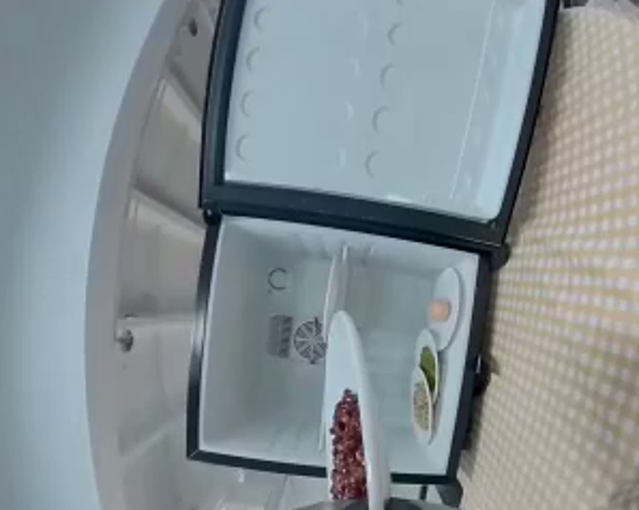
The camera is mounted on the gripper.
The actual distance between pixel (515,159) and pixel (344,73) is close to 0.25 m.
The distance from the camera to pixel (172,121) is 4.13 m.
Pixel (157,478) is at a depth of 3.47 m.
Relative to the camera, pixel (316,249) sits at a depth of 0.63 m.
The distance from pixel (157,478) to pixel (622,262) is 4.96 m.
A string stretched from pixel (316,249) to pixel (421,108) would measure 0.31 m.
